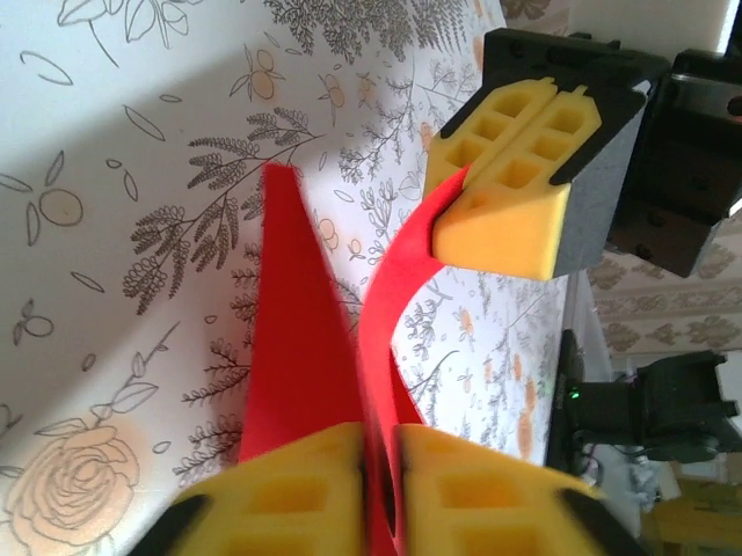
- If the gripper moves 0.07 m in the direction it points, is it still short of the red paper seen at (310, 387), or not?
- no
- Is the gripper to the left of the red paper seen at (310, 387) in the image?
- no
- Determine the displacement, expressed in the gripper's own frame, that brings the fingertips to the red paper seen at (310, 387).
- left 0.024 m, down 0.029 m, forward 0.053 m
